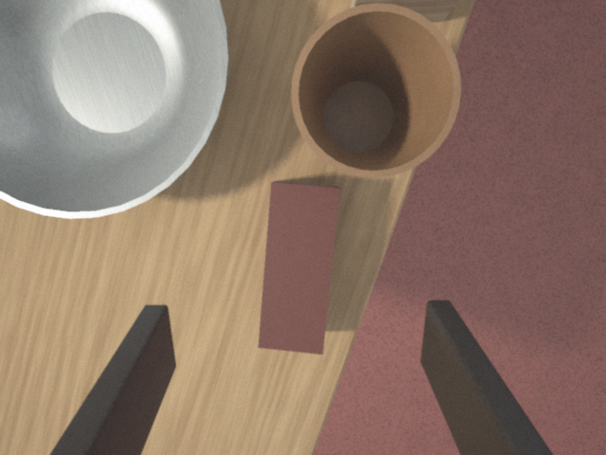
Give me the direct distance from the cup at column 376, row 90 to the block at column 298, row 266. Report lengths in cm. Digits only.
11.2
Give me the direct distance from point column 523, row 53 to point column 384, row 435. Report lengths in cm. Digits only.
100.8
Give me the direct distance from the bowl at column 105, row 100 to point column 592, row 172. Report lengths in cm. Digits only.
109.9
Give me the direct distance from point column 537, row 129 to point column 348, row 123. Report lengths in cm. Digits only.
92.4
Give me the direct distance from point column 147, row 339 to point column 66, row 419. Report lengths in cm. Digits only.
23.6
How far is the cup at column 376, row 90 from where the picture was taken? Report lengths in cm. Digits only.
24.3
